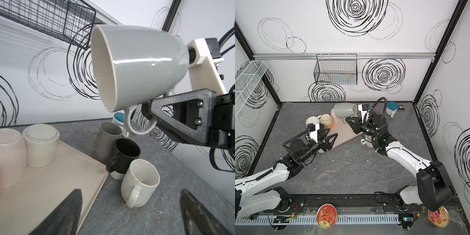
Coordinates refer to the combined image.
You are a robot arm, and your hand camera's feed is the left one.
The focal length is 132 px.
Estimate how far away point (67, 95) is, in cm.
56.7
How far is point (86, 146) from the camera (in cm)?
45.1
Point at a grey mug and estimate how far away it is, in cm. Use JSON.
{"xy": [137, 67], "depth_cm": 11.9}
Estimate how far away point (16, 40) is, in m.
0.386
